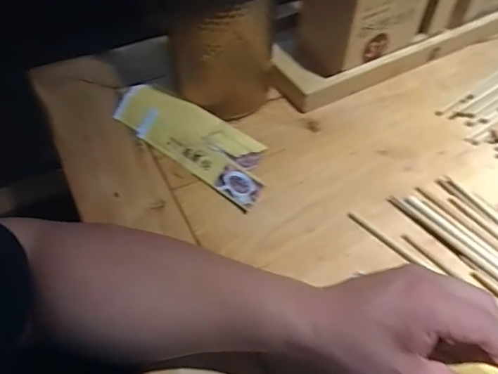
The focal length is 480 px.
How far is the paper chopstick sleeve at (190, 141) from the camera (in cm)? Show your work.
Edges: (126, 90), (262, 186)
True span: about 16.8 cm
Apparent span = sqrt((262 - 126)^2 + (186 - 90)^2) = 166 px
Depth = focal length * true span / apparent span = 480 * 16.8 / 166 = 48.6 cm
